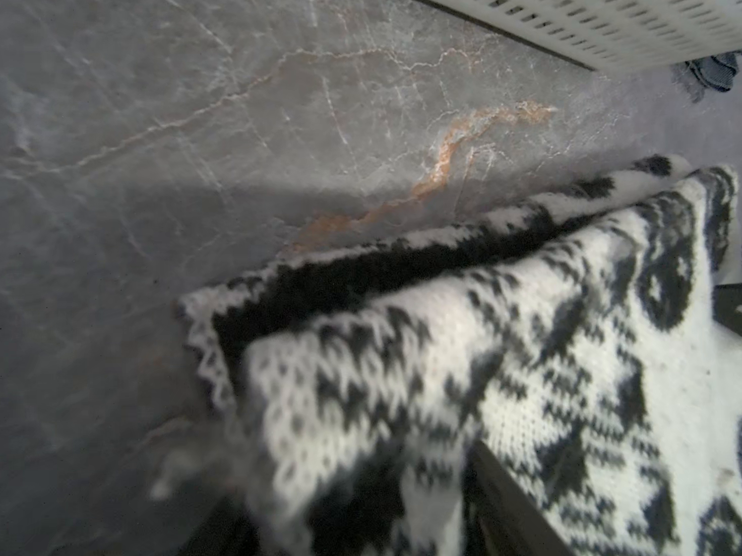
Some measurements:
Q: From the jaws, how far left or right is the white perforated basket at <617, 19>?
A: 0.112 metres right
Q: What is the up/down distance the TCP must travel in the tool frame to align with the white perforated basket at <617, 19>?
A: 0.113 metres up
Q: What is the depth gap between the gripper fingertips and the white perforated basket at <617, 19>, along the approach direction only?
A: About 0.120 metres
